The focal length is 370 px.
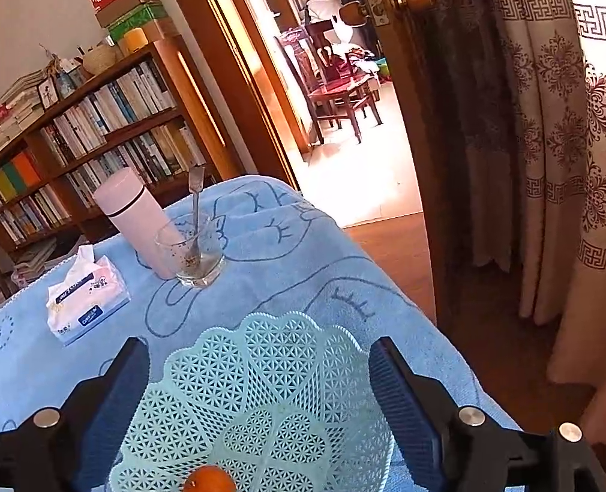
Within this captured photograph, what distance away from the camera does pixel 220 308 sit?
40.5cm

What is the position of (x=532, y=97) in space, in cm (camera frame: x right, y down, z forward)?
(48.4, -30.0, 61.1)

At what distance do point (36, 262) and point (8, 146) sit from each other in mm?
749

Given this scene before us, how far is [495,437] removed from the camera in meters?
0.07

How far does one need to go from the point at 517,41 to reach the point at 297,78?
2.37 m

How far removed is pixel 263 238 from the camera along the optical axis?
0.48 m

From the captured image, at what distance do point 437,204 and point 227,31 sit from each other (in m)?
1.04

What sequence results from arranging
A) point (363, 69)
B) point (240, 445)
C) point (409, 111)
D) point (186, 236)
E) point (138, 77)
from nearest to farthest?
point (240, 445) < point (186, 236) < point (409, 111) < point (138, 77) < point (363, 69)

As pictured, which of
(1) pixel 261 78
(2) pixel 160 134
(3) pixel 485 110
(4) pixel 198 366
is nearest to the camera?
(4) pixel 198 366

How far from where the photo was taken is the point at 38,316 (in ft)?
1.66

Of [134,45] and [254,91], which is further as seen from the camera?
[254,91]

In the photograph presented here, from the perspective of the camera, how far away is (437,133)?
78.8 centimetres

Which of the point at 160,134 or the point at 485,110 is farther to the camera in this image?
the point at 160,134

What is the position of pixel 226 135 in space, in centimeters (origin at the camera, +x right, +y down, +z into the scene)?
(-30.3, -45.2, 143.3)

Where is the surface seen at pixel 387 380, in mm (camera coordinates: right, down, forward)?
(25, 38, 98)

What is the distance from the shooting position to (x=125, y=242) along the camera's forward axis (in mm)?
580

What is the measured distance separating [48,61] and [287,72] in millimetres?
1739

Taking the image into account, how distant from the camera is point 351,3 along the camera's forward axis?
24.09 inches

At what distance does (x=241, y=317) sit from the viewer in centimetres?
38.2

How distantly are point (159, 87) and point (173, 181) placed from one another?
15.48 inches

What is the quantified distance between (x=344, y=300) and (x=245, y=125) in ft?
4.14

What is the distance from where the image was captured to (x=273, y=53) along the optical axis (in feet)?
7.75
